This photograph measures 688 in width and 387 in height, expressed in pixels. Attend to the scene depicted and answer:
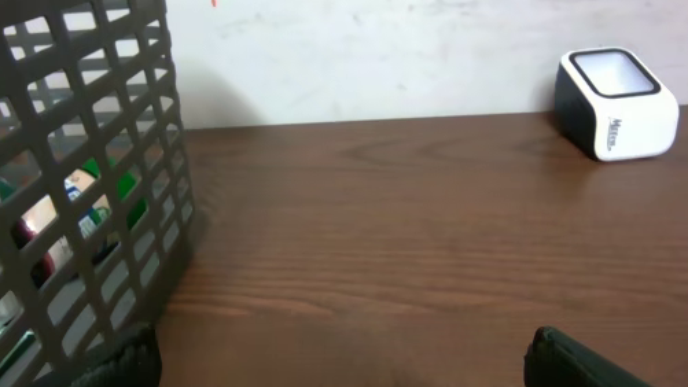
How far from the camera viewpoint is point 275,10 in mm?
547

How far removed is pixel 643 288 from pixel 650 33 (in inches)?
14.65

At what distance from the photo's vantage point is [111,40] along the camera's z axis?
0.238 m

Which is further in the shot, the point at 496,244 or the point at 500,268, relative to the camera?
the point at 496,244

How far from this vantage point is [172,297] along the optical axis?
0.352 meters

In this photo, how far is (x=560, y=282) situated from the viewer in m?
0.333

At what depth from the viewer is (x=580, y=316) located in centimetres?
30.5

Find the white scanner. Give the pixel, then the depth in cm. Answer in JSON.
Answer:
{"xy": [617, 107], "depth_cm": 44.4}

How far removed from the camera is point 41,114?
0.616ft

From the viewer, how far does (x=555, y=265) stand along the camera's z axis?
13.74 inches

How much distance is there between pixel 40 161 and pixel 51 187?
1.5 centimetres

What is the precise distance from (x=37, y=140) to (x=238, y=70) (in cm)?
42.9

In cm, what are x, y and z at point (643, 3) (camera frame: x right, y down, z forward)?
(34.9, -22.2, 52.0)

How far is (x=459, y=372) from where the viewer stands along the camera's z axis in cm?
27.6

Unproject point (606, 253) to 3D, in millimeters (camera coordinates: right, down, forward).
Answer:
(208, 47, 355)

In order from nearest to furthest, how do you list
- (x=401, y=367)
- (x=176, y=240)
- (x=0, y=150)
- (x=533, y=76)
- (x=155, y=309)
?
(x=0, y=150), (x=401, y=367), (x=155, y=309), (x=176, y=240), (x=533, y=76)

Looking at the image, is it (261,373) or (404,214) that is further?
(404,214)

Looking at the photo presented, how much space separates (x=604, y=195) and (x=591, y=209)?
0.101ft
